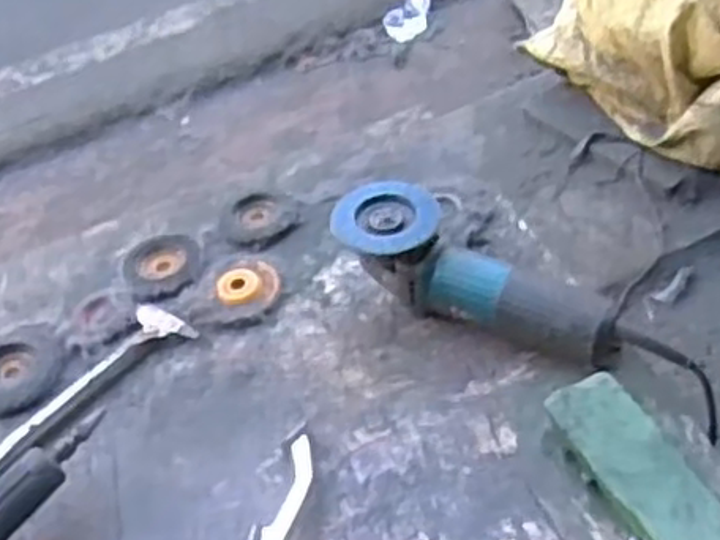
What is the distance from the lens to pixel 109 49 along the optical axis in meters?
2.189

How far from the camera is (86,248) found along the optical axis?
1.074 m

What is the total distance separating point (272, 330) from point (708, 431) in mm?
398

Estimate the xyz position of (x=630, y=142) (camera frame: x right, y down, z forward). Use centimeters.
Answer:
(41.9, -19.7, 154.3)

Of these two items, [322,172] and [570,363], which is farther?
[322,172]

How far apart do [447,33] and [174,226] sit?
1.224m

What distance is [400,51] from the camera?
2.135 metres

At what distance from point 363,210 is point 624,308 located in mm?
595

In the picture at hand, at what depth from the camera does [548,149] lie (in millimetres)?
1584

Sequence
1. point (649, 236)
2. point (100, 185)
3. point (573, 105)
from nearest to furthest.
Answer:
point (649, 236), point (573, 105), point (100, 185)

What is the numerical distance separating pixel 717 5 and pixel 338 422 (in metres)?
0.856

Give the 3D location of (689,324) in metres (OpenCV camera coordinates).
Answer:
(0.450, 0.075, 1.361)

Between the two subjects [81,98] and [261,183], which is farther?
[81,98]

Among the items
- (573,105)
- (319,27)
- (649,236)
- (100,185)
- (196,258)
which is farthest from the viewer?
(319,27)

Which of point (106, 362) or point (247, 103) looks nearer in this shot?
point (106, 362)

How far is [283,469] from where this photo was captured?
84.0 cm

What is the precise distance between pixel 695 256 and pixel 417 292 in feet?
2.217

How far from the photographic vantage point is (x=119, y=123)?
6.902 feet

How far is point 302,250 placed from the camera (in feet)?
3.324

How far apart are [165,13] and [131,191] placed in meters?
0.538

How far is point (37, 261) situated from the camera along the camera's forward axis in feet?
3.526

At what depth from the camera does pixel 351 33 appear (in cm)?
221.5

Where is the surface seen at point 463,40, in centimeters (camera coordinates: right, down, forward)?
(21.6, -48.0, 209.5)
